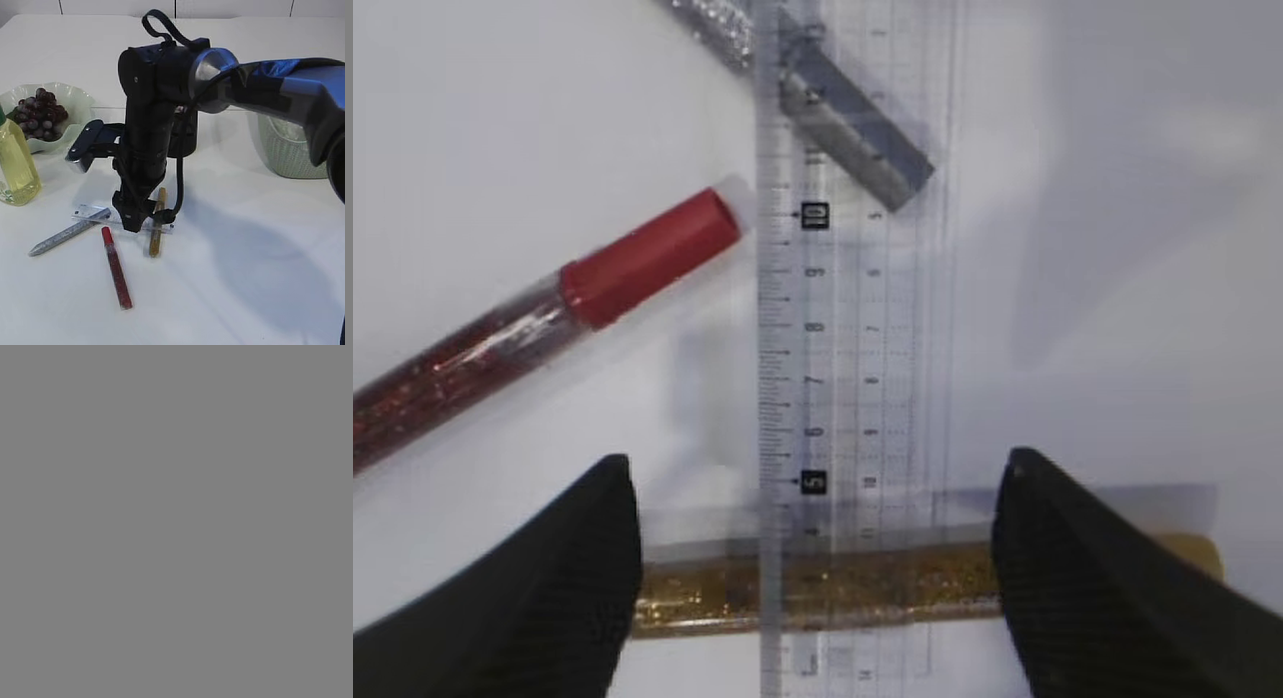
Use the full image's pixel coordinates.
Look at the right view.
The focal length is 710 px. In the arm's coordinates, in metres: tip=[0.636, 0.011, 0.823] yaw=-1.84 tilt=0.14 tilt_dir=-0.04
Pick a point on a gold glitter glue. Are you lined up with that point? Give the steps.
Gold glitter glue: pixel (935, 582)
Spot straight below the gripper: (815, 432)
Gap right in the picture ≈ 0.024 m
Gap up in the picture ≈ -0.032 m
Picture right, in the arm's axes = (cos(yaw), sin(yaw)) = (cos(-1.84), sin(-1.84)) = (-0.266, -0.964)
Picture up, in the arm's axes = (-sin(yaw), cos(yaw)) = (0.964, -0.266)
Move = gap right · picture right + gap up · picture up = 0.024 · (-0.266, -0.964) + (-0.032) · (0.964, -0.266) = (-0.037, -0.015) m
Goal = tip + move = (0.636, 0.011) + (-0.037, -0.015) = (0.599, -0.004) m
Distance to move = √((-0.037)² + (-0.015)²) = 0.040 m
Lined up (within 0.02 m)? 0.040 ≥ 0.02, so no
